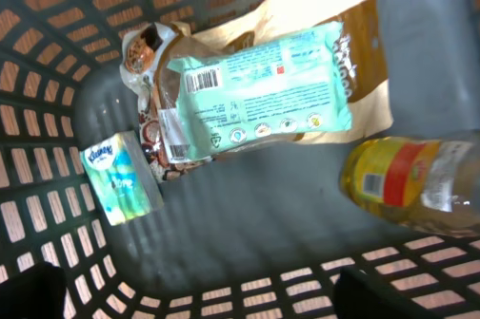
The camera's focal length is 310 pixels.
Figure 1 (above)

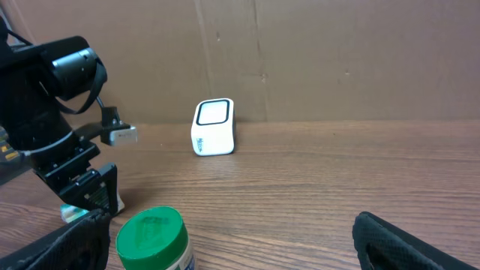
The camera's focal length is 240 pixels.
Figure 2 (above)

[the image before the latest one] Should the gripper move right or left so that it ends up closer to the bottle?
right
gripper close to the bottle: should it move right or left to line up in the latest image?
left
